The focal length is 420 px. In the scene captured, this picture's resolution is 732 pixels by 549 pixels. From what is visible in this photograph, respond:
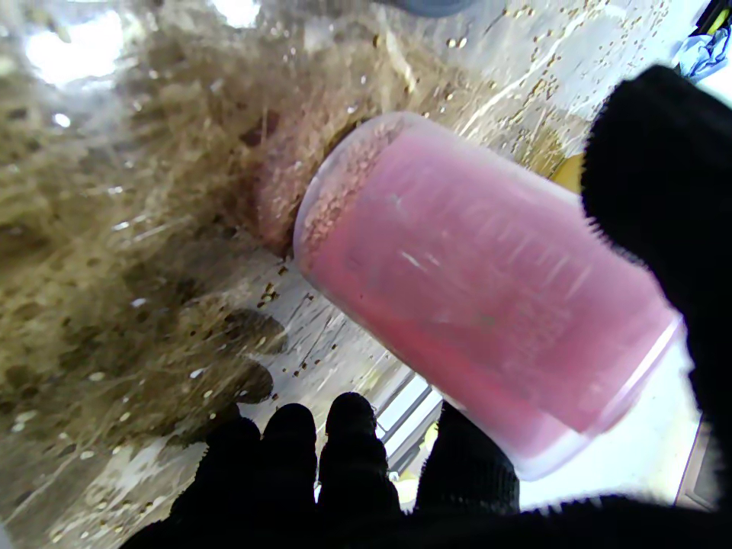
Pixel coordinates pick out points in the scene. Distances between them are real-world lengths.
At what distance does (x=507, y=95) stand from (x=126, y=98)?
0.558 feet

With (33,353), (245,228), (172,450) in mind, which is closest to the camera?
(33,353)

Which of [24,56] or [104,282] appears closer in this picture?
[24,56]

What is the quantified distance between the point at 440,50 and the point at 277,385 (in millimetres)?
136

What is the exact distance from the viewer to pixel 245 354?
13.6 centimetres

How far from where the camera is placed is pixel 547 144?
31.5cm

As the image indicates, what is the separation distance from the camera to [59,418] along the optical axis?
8.7 cm

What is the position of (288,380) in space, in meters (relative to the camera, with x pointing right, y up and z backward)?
(-0.034, -0.046, -0.182)

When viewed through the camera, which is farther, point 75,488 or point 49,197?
point 75,488

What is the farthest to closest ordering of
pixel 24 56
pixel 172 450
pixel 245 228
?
pixel 172 450, pixel 245 228, pixel 24 56

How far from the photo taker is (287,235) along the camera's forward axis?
11.5 cm

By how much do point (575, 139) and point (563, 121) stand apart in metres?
0.102

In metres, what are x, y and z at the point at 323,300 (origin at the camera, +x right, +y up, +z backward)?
(-0.016, -0.010, -0.161)

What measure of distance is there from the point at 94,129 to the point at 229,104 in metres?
0.023

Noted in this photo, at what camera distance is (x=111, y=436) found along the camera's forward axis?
0.104 m

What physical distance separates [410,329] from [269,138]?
5.2 centimetres

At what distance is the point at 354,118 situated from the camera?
4.23 inches

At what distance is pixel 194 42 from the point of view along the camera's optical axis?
63 millimetres

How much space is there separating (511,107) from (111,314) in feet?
0.628

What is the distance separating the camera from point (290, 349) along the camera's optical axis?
0.163m

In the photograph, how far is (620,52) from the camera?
1.055 ft

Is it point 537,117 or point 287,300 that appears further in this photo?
point 537,117

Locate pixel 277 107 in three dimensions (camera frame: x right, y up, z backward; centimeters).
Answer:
(-1.8, 3.4, -8.4)
